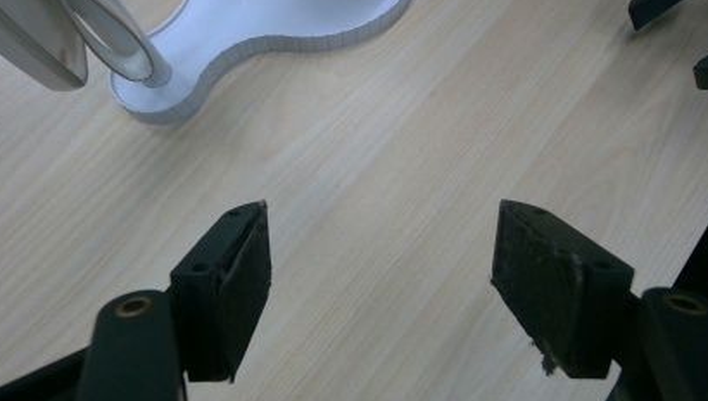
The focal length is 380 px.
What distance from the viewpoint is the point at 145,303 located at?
0.222 feet

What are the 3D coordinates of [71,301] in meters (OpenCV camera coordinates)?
(-0.161, 0.058, 0.213)

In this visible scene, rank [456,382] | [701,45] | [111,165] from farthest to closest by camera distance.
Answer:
[701,45], [111,165], [456,382]

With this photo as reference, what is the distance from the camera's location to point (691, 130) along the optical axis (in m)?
0.252

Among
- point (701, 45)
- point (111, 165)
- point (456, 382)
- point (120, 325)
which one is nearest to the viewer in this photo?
point (120, 325)

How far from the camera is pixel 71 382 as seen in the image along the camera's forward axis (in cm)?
6.2

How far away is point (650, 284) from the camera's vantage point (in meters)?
0.225

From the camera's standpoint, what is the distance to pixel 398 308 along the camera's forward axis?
21.7cm

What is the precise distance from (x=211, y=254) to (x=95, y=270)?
7.56 inches

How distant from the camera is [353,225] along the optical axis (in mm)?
229

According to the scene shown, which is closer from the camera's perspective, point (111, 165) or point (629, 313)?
point (629, 313)

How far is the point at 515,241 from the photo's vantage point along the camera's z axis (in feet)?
0.296

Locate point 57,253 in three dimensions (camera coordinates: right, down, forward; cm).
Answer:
(-17.5, 3.1, 22.0)

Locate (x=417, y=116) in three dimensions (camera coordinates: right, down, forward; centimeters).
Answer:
(4.2, -5.6, 24.9)

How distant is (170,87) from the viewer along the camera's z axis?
0.234m

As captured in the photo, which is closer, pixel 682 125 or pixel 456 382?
pixel 456 382

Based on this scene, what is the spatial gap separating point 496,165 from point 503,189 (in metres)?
0.017

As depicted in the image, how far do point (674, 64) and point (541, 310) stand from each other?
0.954 ft

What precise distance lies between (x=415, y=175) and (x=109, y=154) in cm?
19.4

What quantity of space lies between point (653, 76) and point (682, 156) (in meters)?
0.060

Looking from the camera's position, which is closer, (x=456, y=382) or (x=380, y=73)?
(x=456, y=382)

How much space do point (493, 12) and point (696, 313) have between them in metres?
0.265

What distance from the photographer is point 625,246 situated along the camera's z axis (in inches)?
9.07
